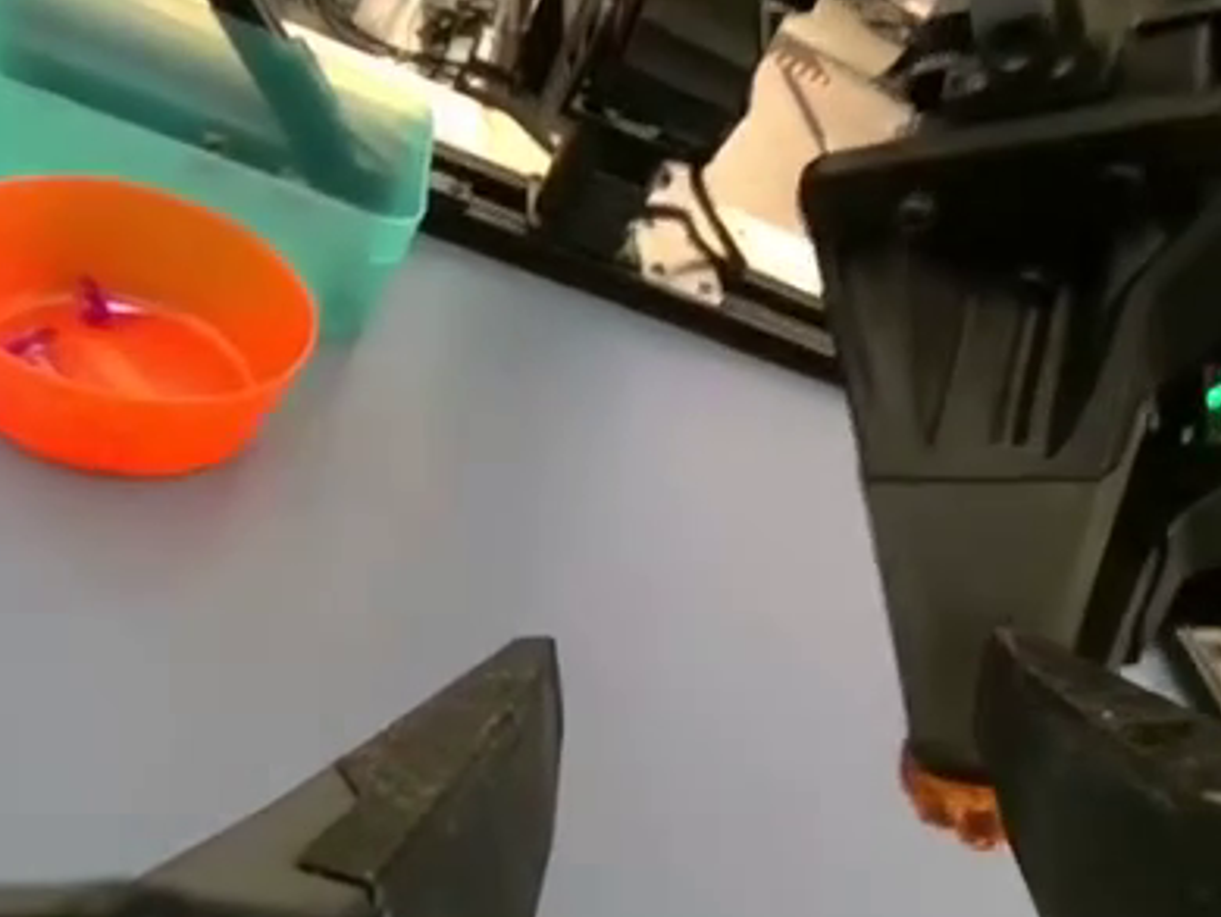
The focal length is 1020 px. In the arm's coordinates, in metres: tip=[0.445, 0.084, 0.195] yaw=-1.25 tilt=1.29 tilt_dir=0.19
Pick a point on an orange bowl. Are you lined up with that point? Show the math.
Orange bowl: pixel (117, 320)
Going straight down, the gripper lands: below the image
Gap right in the image ~ -0.155 m
Gap up in the image ~ 0.266 m
Image right, in the arm's axes = (cos(yaw), sin(yaw)) = (cos(-1.25), sin(-1.25)) = (0.315, -0.949)
Image up, in the arm's axes = (-sin(yaw), cos(yaw)) = (0.949, 0.315)
Move = gap right * image right + gap up * image up = -0.155 * (0.315, -0.949) + 0.266 * (0.949, 0.315) = (0.204, 0.231) m
New position = tip + move = (0.445, 0.084) + (0.204, 0.231) = (0.649, 0.315) m
Length of the move = sqrt(0.204**2 + 0.231**2) = 0.308 m
Lined up (within 0.02 m)? 0.308 >= 0.02, so no
